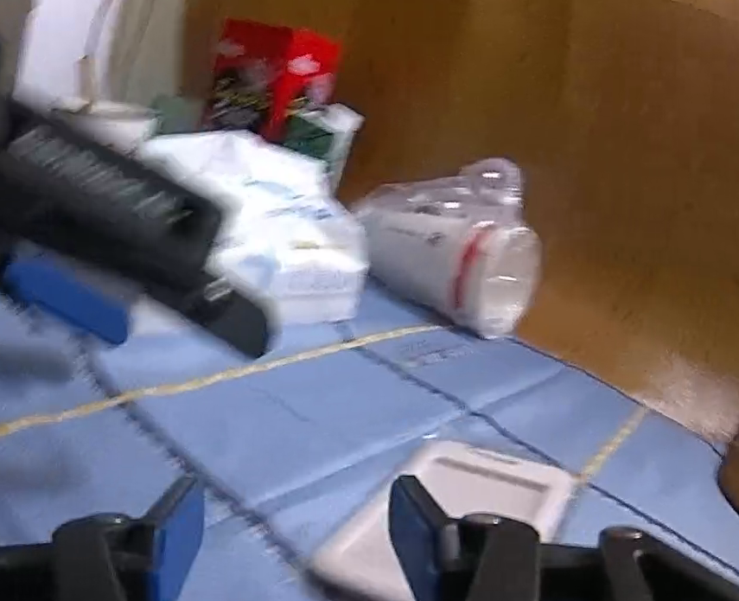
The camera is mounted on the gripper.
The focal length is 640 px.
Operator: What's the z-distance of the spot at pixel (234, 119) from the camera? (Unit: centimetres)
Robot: ~55.7 cm
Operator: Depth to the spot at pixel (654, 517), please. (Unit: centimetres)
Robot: ~29.6 cm
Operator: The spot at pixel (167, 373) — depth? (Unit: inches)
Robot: ~11.5 in
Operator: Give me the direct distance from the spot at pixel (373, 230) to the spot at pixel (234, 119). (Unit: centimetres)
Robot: ~16.2 cm
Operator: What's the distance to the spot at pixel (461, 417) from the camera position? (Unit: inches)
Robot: ~13.4 in
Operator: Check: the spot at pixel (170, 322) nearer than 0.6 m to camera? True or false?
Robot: true
